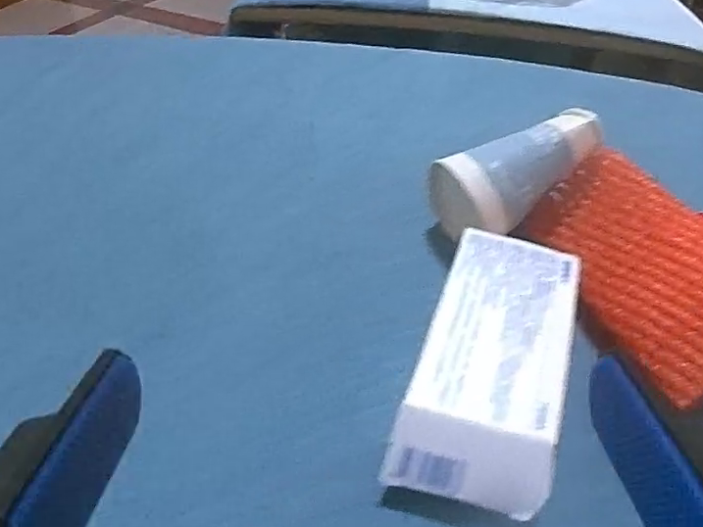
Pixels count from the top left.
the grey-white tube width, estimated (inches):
1.5
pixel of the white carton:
(486, 375)
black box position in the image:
black box not found
